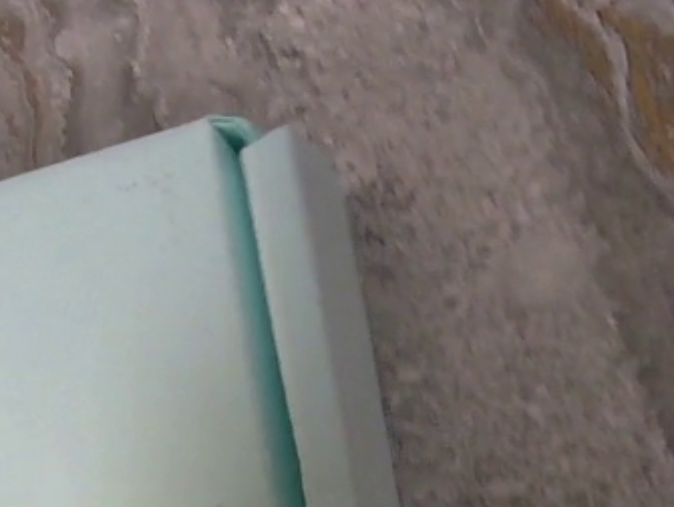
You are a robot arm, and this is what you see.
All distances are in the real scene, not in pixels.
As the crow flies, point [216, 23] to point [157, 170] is 0.057 m.
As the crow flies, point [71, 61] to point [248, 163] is 0.076 m.
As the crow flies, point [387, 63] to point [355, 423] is 0.065 m.
